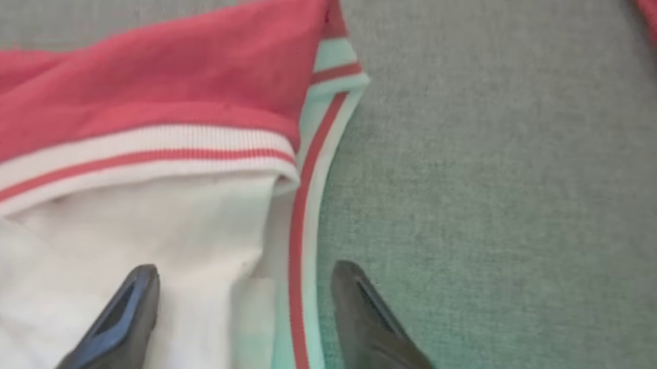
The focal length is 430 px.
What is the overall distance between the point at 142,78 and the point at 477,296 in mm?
111

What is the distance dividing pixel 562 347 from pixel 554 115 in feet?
0.25

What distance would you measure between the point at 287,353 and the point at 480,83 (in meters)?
0.11

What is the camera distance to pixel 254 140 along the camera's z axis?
110 mm

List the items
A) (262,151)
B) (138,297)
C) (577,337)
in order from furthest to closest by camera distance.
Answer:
1. (577,337)
2. (262,151)
3. (138,297)

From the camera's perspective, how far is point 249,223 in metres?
0.10

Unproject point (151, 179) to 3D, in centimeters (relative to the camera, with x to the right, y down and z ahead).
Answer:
(-4.4, -0.2, 10.2)

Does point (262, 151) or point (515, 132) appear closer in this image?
point (262, 151)

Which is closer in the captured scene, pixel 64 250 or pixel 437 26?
pixel 64 250

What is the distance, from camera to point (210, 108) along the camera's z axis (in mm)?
114

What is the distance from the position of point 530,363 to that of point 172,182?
0.351 ft

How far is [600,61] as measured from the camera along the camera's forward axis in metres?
0.18

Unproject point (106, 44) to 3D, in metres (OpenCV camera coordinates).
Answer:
(-0.061, -0.039, 0.114)

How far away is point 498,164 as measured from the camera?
0.15 metres

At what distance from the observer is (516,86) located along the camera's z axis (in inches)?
6.52

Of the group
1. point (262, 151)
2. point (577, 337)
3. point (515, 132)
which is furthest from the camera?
point (515, 132)

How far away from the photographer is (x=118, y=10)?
15.3cm

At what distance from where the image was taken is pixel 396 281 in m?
0.12

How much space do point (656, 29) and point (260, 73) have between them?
146 mm

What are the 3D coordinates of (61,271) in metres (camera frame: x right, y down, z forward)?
(-0.065, 0.021, 0.094)

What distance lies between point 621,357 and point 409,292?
0.199 ft

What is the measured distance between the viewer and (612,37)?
0.619 ft
